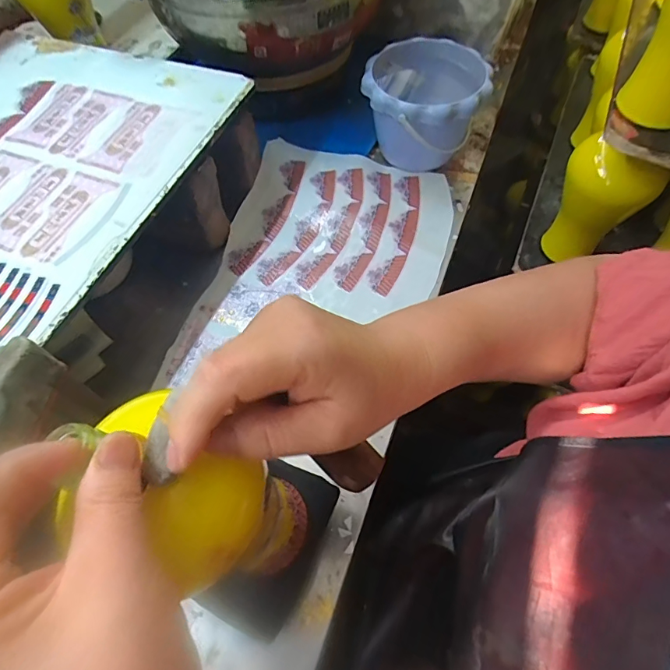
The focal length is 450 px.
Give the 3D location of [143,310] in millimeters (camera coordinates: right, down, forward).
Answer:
(-222, -28, 525)

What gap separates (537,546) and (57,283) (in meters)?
0.411

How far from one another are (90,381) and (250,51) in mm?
428

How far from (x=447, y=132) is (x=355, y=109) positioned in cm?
16.6

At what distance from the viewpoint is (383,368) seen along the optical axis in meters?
0.217

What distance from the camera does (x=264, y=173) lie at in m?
0.633

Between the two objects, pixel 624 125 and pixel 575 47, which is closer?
pixel 624 125

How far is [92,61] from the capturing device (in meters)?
0.568

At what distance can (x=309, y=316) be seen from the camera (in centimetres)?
19.8

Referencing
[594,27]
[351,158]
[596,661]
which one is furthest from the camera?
[594,27]

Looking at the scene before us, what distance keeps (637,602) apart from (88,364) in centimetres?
49.7

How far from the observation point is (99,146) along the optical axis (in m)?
0.480

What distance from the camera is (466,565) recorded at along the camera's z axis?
0.307 metres

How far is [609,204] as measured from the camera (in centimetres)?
52.4

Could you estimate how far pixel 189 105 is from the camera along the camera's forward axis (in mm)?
508

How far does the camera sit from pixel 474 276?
1.178 m

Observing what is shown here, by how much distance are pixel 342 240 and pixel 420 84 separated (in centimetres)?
26.3

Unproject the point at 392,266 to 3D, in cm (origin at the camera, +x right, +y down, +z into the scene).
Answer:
(7.0, -8.4, 55.5)

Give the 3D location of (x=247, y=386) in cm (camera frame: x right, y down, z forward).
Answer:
(-3.4, 2.0, 17.5)

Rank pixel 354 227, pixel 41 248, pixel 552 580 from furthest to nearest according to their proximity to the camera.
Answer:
pixel 354 227
pixel 41 248
pixel 552 580

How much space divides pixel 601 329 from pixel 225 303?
15.22 inches

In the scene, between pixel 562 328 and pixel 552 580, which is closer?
pixel 552 580
